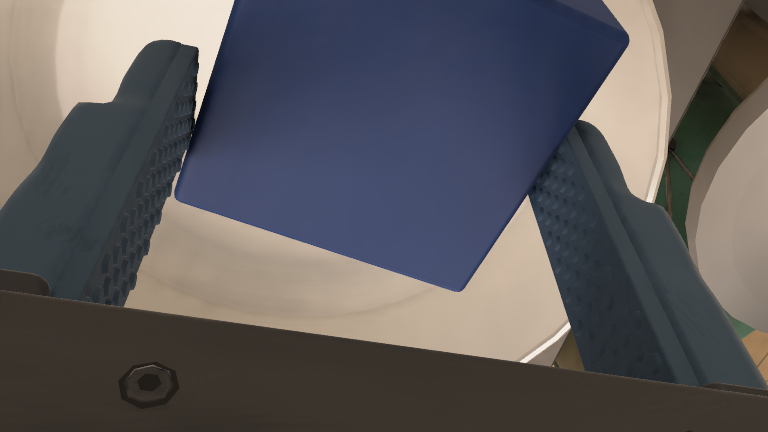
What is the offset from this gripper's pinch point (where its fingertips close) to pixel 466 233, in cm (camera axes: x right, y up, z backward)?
(2.0, -2.4, -0.4)

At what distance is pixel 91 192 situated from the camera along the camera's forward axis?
0.314 feet

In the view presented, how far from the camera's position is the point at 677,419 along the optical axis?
69 mm

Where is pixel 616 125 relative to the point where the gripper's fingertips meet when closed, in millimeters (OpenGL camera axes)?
(86, 13, -101)

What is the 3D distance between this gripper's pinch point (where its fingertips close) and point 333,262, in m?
0.203

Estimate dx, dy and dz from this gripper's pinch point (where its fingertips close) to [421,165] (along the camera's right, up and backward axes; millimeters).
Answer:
(10, -10, 7)

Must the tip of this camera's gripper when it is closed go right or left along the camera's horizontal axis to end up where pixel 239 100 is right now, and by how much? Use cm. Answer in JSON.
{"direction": "left", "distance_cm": 2.6}

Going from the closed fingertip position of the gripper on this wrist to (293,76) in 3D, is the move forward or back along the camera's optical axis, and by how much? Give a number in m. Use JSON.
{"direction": "back", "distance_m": 0.019}

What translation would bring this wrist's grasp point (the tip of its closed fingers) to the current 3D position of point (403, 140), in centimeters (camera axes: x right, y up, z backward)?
(0.6, -0.5, 1.0)

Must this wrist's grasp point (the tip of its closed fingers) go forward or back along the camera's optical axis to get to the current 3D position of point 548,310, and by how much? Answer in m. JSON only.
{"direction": "forward", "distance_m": 0.142}

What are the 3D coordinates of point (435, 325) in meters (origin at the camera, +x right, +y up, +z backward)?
(0.024, -0.051, -0.328)

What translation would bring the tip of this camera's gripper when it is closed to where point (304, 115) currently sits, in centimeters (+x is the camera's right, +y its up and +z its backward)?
(-1.4, 0.0, 1.4)

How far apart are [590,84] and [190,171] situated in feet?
0.268

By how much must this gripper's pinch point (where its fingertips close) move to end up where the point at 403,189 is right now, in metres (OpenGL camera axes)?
(0.006, -0.014, 0.003)

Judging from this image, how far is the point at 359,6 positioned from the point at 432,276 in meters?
0.066

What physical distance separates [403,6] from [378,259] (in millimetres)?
59

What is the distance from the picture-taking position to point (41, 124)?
0.938 feet

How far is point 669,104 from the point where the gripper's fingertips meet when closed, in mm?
122

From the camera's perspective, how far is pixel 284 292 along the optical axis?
347 millimetres

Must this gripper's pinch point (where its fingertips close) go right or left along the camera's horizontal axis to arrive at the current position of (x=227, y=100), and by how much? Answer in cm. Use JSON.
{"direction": "left", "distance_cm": 2.8}
